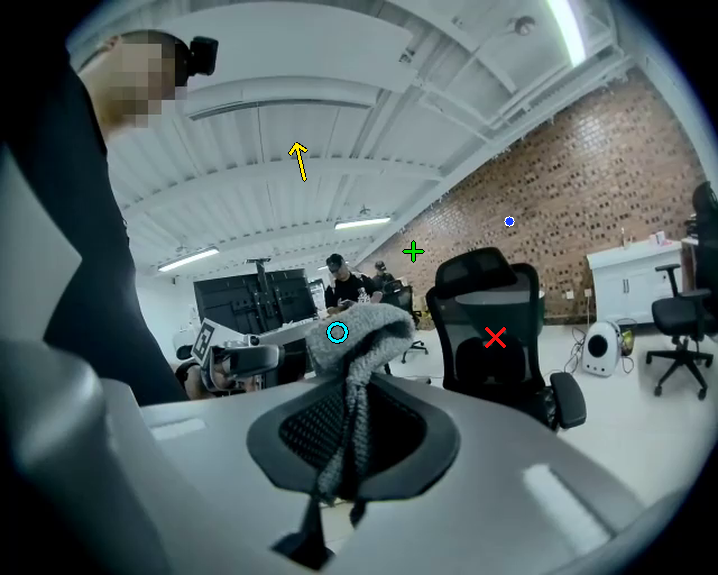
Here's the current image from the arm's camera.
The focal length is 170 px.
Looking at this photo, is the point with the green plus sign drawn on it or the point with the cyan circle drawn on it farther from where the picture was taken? the point with the green plus sign drawn on it
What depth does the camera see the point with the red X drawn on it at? 0.60m
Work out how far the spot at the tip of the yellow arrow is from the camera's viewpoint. 1.50m
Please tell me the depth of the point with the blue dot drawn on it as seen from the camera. 1.89m
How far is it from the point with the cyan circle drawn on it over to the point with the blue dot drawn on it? 3.00m
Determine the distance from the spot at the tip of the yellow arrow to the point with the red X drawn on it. 2.42m
